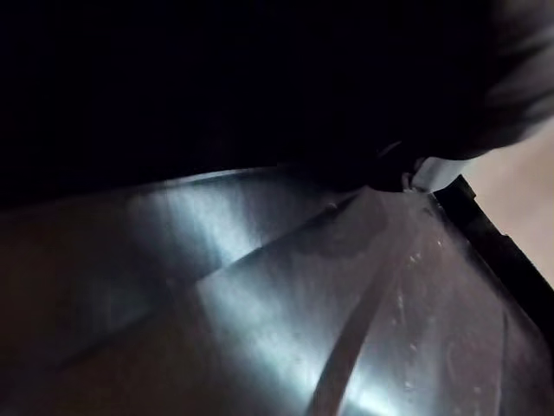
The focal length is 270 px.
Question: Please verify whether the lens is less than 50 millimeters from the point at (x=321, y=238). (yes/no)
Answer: No

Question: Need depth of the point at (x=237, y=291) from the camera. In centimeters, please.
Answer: The depth is 7.1 centimeters.

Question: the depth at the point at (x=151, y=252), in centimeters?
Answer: Around 6.2 centimeters.

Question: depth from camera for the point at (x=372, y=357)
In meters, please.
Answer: 0.088 meters, roughly.

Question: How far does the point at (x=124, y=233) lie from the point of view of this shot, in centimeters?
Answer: 6.0 centimeters, roughly.

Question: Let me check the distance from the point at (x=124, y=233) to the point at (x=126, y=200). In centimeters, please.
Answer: Just about 0.8 centimeters.

